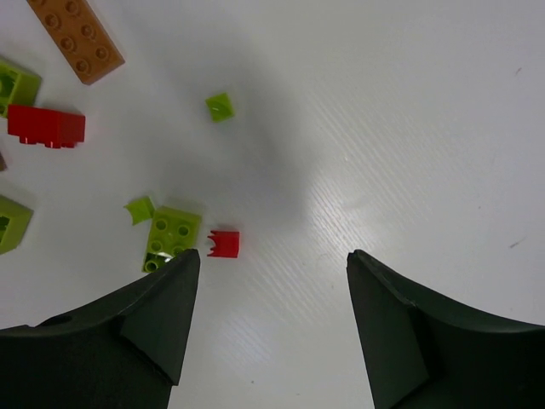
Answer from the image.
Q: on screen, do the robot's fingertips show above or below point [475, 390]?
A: above
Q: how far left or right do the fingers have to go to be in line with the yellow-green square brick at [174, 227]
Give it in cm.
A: left by 7.0 centimeters
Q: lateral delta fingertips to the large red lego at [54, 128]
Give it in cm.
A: left by 13.9 centimeters
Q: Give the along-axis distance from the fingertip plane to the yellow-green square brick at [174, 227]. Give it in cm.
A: 6.4 centimeters
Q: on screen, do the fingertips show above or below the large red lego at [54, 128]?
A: below
